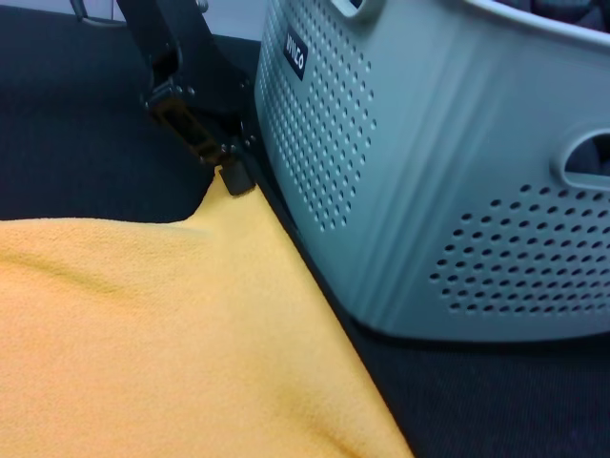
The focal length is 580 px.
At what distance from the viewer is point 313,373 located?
0.30 m

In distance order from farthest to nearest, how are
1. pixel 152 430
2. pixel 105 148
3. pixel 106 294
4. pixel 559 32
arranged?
pixel 105 148 → pixel 106 294 → pixel 152 430 → pixel 559 32

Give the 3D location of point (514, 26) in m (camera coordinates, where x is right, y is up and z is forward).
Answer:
(0.078, 0.078, 0.223)

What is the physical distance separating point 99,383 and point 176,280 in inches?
3.12

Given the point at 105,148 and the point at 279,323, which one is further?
the point at 105,148

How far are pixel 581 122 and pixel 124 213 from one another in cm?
28.0

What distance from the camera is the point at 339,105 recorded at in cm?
33.5

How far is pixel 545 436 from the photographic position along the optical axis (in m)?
0.32

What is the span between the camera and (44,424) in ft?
0.84

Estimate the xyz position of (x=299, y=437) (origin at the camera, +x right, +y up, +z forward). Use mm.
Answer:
(-6, -100, 279)

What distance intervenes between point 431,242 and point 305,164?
0.12 metres

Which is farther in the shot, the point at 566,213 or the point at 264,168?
the point at 264,168

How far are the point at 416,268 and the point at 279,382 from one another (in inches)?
3.67

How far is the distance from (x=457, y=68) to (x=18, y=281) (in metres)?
0.25

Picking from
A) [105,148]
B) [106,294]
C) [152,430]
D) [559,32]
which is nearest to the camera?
[559,32]

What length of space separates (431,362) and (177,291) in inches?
6.06

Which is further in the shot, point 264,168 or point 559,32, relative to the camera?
point 264,168

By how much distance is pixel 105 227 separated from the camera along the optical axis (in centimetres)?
34.8

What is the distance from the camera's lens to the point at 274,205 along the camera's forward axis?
16.10 inches

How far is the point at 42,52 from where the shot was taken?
1.739 ft

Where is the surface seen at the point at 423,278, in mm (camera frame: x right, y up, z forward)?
(61, -26, 312)

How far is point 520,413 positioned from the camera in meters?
0.33

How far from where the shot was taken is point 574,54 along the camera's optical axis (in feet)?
0.76
